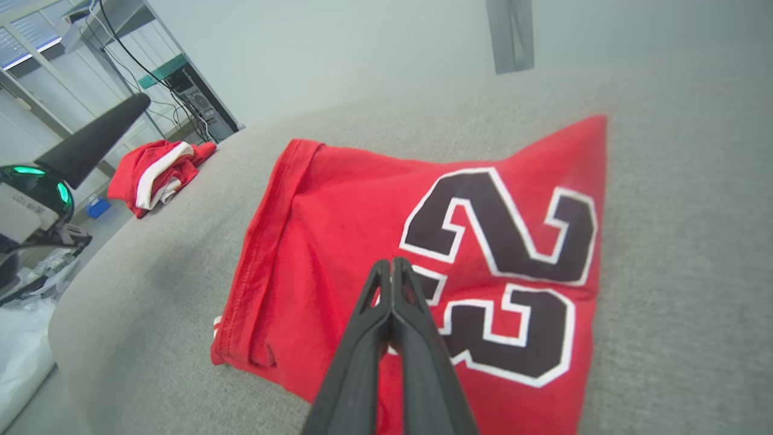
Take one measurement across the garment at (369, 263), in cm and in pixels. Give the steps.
True size ≈ 18.5 cm
Edges: (241, 256), (598, 278)
Size in the image = √((598 - 241)² + (278 - 256)²) = 358 px
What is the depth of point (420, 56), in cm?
63.1
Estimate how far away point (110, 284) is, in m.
0.344
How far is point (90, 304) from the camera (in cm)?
33.8
